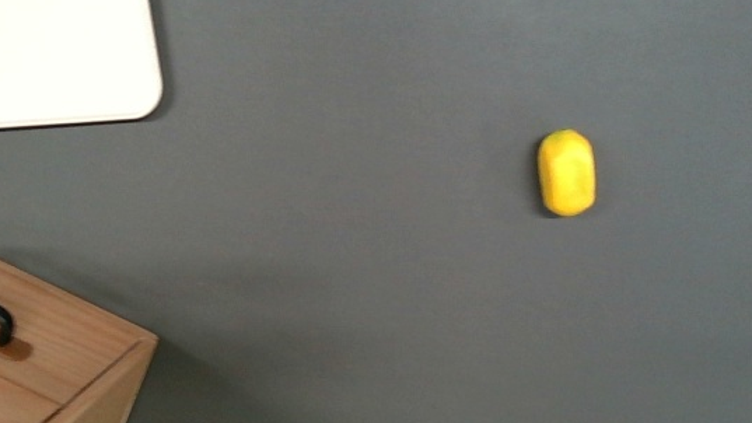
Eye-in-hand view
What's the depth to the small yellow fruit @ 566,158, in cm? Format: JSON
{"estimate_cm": 48.9}

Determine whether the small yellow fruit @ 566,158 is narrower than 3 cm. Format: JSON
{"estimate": false}

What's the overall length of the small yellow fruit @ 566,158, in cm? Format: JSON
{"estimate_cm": 7.9}

